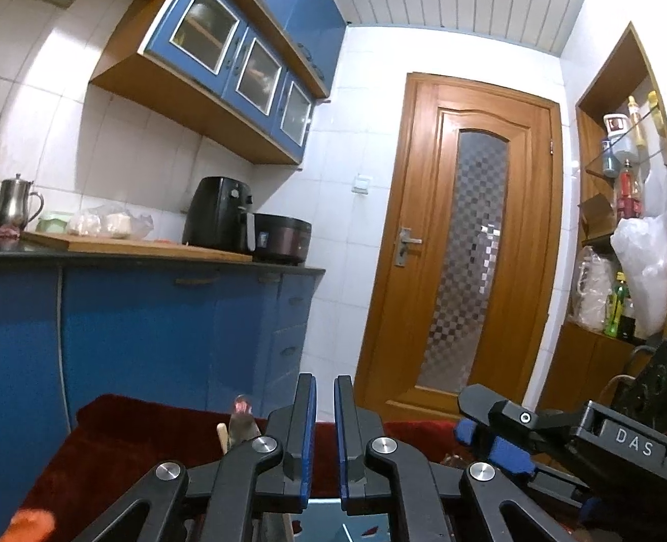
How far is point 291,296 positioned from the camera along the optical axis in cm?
131.1

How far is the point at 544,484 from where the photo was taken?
12.5 cm

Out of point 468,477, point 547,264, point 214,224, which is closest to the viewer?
point 468,477

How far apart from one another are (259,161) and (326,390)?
1.280 metres

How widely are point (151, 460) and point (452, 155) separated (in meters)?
1.571

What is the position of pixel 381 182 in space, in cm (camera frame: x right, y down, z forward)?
(23.6, -43.3, 148.4)

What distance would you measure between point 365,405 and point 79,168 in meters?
1.587

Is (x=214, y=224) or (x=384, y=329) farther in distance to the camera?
(x=384, y=329)

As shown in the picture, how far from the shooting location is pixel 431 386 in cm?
138.7

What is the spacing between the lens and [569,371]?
0.928 metres

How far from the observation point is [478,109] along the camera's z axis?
134.0cm

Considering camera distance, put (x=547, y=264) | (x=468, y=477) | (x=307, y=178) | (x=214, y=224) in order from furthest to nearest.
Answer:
(x=307, y=178) → (x=547, y=264) → (x=214, y=224) → (x=468, y=477)

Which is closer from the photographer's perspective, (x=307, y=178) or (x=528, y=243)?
(x=528, y=243)

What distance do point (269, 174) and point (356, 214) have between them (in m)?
0.547

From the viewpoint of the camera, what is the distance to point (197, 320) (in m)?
0.757

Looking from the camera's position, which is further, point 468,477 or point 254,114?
point 254,114

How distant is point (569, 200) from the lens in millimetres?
1203

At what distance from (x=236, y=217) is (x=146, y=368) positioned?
0.667 metres

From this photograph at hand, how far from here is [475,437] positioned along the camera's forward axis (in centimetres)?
15.8

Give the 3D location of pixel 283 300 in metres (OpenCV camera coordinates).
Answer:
(-0.200, 0.118, 1.244)

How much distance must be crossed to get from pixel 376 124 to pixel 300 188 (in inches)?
20.79

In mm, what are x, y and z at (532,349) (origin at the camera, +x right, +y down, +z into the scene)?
(950, 348, 1239)

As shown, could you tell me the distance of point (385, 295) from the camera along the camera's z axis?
1.451 m
